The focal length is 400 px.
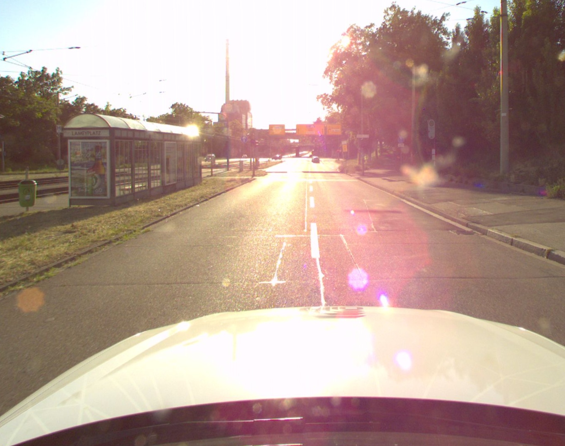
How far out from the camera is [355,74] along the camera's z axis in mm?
52420

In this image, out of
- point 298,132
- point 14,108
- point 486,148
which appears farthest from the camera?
point 298,132

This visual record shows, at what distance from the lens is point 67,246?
7.59 meters

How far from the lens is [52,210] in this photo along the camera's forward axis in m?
12.9

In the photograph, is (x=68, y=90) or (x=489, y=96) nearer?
(x=489, y=96)

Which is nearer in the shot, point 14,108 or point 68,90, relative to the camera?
point 14,108

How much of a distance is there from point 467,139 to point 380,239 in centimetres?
2131

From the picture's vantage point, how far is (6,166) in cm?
4856

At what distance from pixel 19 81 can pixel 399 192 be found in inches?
2270

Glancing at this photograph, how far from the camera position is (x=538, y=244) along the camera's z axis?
20.4ft

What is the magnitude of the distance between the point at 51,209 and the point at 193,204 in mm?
4644

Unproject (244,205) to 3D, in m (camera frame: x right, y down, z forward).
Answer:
(-1.09, -0.60, 12.82)

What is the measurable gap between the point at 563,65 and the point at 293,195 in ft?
43.0

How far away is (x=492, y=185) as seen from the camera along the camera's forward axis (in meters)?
14.9

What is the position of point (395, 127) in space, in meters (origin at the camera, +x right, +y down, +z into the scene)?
(10.63, -8.75, 35.45)

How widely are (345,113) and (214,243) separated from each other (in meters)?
69.6

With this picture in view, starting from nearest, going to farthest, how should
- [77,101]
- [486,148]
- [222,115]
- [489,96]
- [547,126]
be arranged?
1. [547,126]
2. [489,96]
3. [486,148]
4. [222,115]
5. [77,101]

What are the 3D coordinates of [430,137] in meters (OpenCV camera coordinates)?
(8.61, -4.82, 21.87)

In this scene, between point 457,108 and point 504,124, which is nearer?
point 504,124

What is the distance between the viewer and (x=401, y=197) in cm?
1514

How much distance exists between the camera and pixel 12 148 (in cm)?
5754

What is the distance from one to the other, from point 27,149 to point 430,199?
196 ft

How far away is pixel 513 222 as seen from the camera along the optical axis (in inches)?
317
